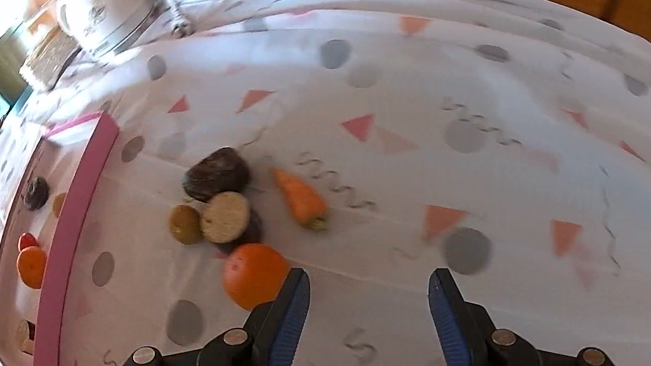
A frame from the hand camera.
Q: If a cloth were dragged sideways across the view toward the left, which would be the final one it met, the small olive-yellow fruit located at x=184, y=224 or the carrot located at x=300, y=197?
[1] the carrot
[2] the small olive-yellow fruit
A: [2] the small olive-yellow fruit
Q: After flipping this image so top swaps with bottom, is the dark fruit located at x=217, y=173 on the left or right?
[1] left
[2] right
A: [1] left
Q: Starting at the middle of the photo, does the path to the small olive-yellow fruit located at x=184, y=224 head towards or away from the left border?
[1] towards
[2] away from
A: [1] towards
